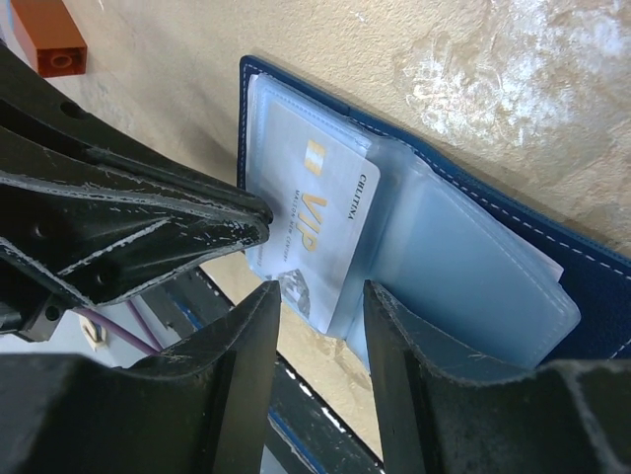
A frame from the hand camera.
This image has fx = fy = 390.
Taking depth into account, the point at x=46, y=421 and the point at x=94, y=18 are 0.294 m apart.
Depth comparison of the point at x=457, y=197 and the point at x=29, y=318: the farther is the point at x=29, y=318.
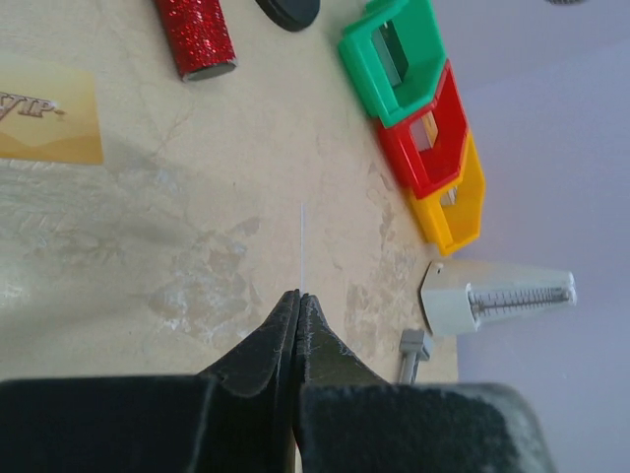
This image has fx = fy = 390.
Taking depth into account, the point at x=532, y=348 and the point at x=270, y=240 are 0.553 m apart.
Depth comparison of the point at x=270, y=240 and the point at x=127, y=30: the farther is the point at x=270, y=240.
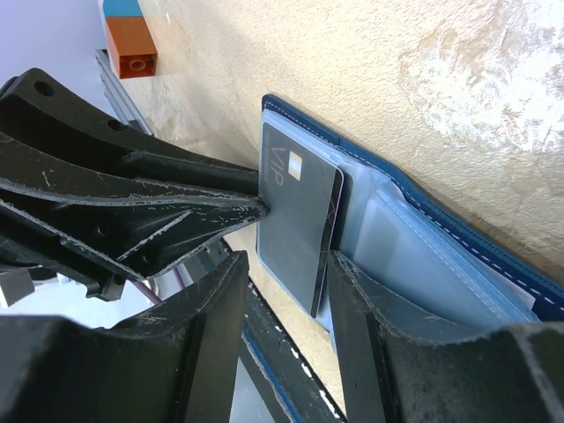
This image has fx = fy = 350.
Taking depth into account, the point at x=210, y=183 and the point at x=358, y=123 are 0.088 m apart.
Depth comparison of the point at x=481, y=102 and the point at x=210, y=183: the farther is the point at x=210, y=183.
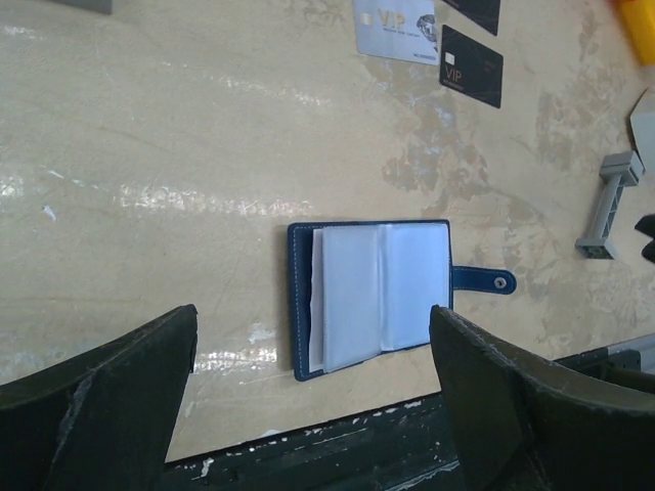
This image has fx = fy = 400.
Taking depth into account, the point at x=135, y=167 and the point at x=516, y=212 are 0.345 m apart.
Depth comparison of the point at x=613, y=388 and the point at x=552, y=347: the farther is the point at x=552, y=347.
